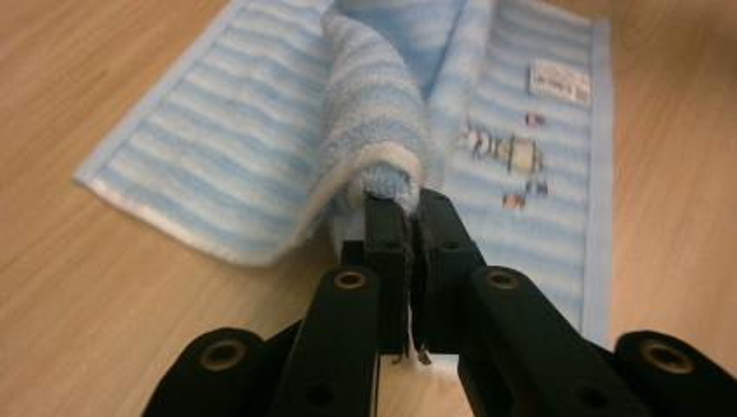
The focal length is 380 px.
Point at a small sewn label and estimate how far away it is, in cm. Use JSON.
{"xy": [558, 80], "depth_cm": 25.0}
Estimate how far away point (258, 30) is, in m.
0.266
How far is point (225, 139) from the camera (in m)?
0.232
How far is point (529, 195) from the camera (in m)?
0.215
